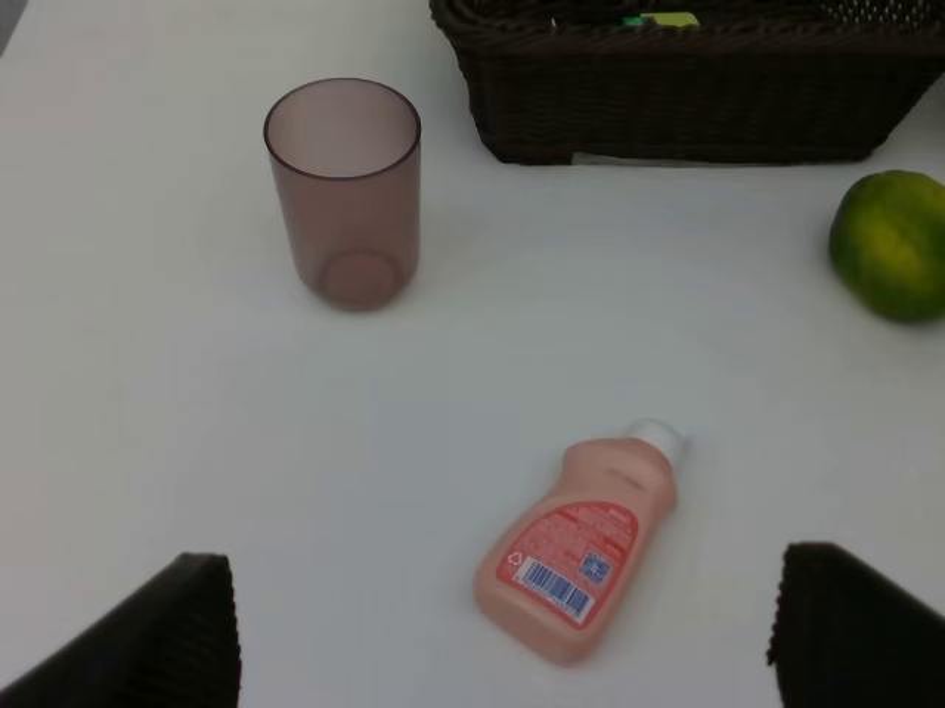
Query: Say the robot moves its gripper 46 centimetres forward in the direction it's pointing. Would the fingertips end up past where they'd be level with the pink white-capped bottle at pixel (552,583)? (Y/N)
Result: Y
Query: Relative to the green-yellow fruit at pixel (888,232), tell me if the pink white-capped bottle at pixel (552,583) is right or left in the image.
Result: left
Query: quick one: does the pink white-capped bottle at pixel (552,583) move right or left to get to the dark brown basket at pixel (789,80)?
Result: right
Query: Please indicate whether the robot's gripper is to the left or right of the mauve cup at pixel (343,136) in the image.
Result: right
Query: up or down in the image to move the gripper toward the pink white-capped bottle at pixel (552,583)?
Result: down
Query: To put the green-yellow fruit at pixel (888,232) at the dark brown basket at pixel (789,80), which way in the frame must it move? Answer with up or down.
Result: up
